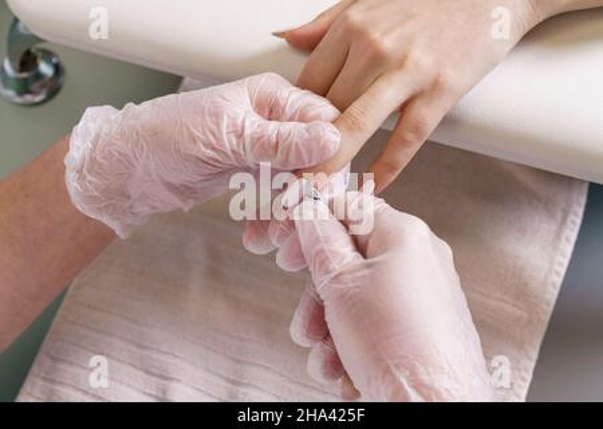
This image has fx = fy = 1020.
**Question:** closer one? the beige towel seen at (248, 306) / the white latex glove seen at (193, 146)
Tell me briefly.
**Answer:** The white latex glove, by the look of it.

